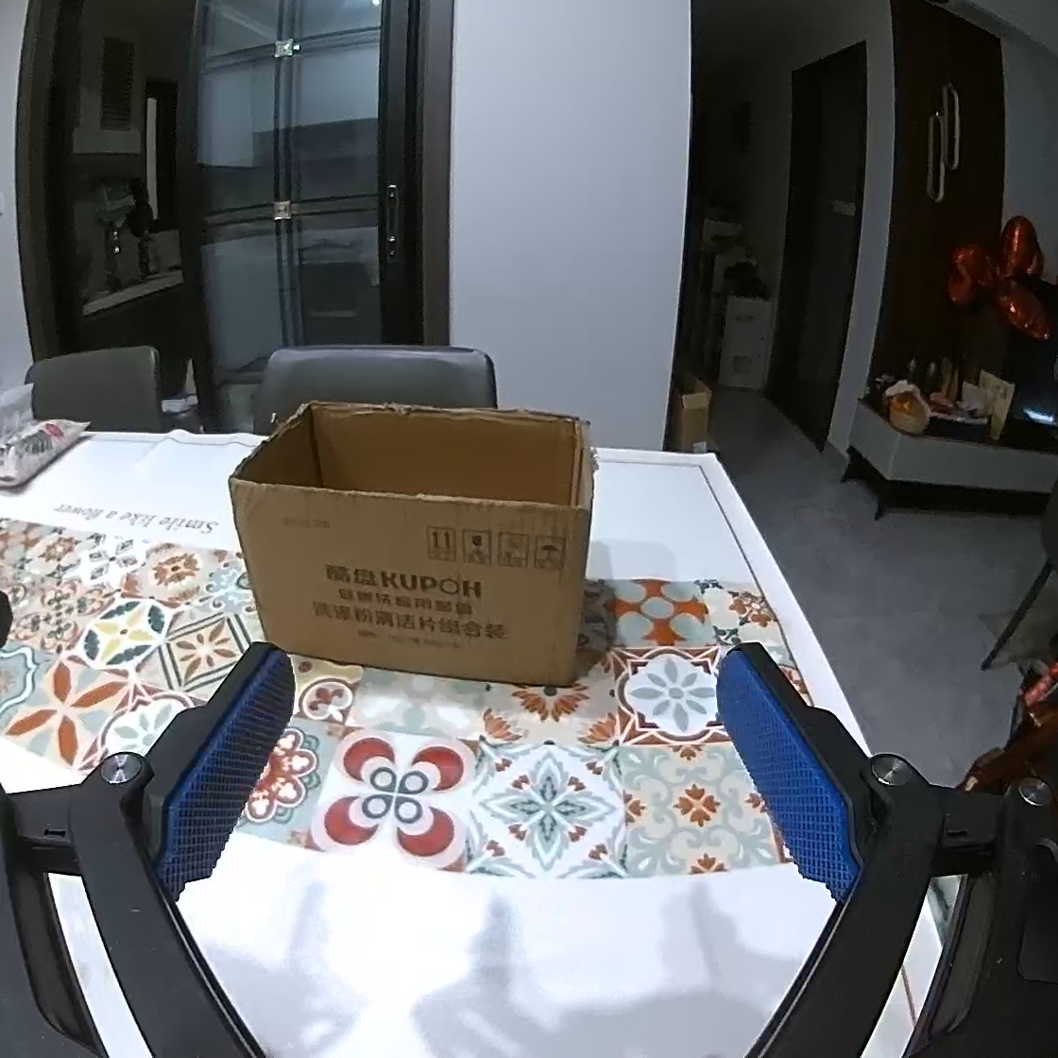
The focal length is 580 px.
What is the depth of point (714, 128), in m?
3.419
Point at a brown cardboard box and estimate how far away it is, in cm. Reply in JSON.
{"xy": [400, 536], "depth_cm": 34.6}
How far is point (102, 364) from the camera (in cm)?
89.6
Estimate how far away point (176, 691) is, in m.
0.367
